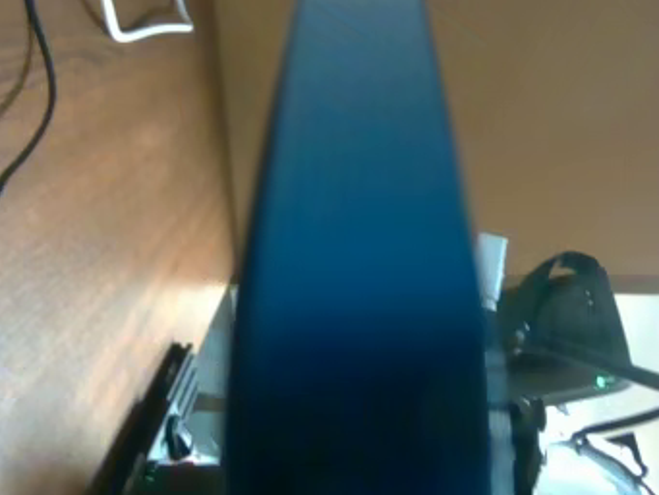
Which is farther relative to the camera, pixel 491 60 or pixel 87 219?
pixel 491 60

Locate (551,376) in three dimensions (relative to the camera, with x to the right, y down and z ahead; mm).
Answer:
(104, 60, 289)

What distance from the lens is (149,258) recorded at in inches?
25.22

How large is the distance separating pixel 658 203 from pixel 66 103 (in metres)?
0.82

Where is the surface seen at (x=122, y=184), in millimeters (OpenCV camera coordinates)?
(-184, -56, 568)

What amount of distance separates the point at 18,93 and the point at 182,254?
1.147 feet

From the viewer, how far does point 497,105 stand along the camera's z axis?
2.865 ft

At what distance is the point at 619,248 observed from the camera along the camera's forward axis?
947 millimetres

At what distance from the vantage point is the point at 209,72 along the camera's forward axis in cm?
84.8

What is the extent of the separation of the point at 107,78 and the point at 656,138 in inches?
29.23

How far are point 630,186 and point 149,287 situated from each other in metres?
0.69

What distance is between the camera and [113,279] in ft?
1.81

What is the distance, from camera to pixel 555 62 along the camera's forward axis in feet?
2.77

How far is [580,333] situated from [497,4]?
659 millimetres

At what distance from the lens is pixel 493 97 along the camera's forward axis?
0.87m

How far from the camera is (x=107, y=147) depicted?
0.54m

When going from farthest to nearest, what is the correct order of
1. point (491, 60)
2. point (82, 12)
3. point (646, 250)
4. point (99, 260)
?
1. point (646, 250)
2. point (491, 60)
3. point (99, 260)
4. point (82, 12)

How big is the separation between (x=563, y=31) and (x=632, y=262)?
0.38 meters

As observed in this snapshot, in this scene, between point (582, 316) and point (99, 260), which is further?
point (99, 260)

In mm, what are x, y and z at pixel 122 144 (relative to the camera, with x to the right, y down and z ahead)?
(-184, -93, 568)

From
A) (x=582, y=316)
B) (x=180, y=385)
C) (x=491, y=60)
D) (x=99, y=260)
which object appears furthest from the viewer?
(x=491, y=60)

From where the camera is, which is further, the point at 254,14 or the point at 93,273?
the point at 254,14

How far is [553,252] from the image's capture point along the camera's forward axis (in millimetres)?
957
